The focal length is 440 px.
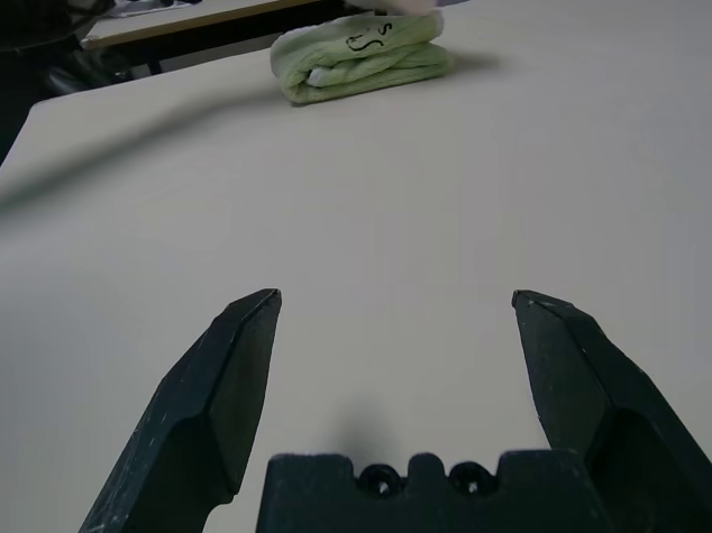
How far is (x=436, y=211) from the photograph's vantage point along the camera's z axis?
0.253 metres

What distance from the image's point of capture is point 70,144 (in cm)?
42.3

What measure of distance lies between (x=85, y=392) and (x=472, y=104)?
0.345 meters

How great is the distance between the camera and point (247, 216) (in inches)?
10.93

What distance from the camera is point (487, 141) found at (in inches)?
12.58

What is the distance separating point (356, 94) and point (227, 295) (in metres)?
0.291

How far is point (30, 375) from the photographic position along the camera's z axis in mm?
195

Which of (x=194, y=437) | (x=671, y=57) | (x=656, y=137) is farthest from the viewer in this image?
(x=671, y=57)

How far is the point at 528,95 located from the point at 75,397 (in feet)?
1.263

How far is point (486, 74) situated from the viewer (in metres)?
0.432

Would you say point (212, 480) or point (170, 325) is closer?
point (212, 480)

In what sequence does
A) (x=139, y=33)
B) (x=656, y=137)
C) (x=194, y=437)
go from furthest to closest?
1. (x=139, y=33)
2. (x=656, y=137)
3. (x=194, y=437)

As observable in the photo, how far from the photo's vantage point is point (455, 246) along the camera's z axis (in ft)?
0.742

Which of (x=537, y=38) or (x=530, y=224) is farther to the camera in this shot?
(x=537, y=38)

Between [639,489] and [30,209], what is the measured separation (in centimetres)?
39.1

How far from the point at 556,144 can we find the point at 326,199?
164 millimetres

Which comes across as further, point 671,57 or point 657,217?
point 671,57

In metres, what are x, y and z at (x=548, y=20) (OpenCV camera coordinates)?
(0.241, -0.307, 0.551)

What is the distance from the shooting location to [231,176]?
0.324 meters

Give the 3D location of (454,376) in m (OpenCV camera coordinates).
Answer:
(0.037, 0.041, 0.166)

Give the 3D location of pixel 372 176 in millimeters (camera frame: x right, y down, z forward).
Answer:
(11, -60, 297)

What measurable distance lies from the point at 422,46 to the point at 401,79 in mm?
37

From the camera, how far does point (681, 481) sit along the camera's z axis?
0.222 ft
